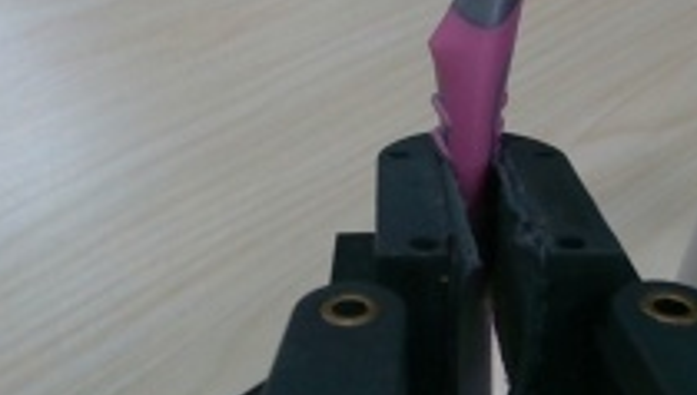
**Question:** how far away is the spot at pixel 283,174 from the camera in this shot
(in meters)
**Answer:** ~0.284 m.

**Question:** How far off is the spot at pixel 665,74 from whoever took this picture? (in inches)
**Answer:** ~12.6 in.

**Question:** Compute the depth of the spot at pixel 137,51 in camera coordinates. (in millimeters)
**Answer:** ~341 mm.

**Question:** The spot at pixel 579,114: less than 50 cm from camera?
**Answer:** Yes.

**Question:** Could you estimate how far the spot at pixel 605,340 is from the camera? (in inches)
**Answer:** ~2.8 in.

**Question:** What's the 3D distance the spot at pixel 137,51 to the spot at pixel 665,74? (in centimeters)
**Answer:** ~24.7 cm.

